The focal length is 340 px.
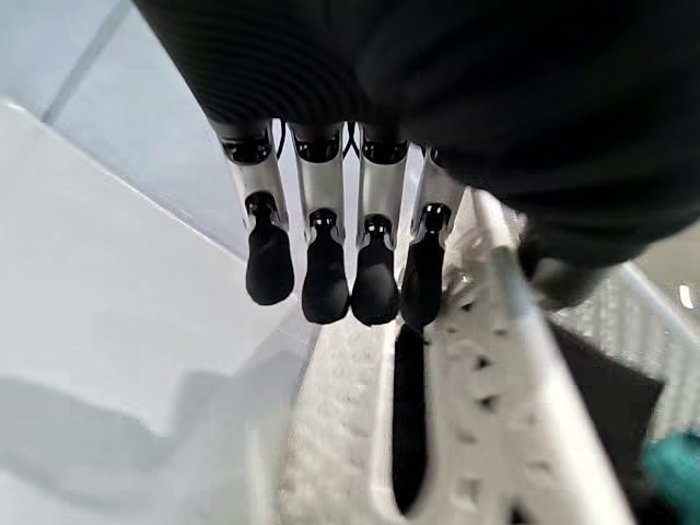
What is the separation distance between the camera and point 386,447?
15.7 centimetres

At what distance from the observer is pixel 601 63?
4.5 cm

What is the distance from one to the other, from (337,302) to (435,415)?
0.060 meters

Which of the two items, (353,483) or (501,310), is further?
(353,483)

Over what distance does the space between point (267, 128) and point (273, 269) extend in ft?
0.150

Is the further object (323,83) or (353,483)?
(353,483)

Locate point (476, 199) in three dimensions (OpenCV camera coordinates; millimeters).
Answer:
(54, -37, 152)

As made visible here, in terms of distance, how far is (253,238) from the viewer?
0.124 m

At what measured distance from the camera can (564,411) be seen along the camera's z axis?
9.5 centimetres

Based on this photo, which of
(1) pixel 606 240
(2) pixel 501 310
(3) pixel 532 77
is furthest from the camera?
(2) pixel 501 310

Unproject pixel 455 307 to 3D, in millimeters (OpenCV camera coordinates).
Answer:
(43, 11, 144)

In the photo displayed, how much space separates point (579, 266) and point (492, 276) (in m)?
0.053

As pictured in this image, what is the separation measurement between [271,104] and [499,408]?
0.107 meters

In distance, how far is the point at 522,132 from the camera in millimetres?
56

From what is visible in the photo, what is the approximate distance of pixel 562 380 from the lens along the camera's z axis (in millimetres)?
103

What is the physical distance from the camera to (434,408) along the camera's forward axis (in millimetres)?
135

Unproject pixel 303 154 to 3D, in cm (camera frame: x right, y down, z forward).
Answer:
(-1.7, -4.2, 11.4)

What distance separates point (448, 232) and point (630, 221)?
6.7 cm

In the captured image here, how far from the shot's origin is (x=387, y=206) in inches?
4.93

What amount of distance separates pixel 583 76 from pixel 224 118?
0.072m

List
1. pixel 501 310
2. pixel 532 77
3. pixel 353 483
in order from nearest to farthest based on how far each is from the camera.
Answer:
pixel 532 77 → pixel 501 310 → pixel 353 483

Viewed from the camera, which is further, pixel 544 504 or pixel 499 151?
pixel 544 504

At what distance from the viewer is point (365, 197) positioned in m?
0.125
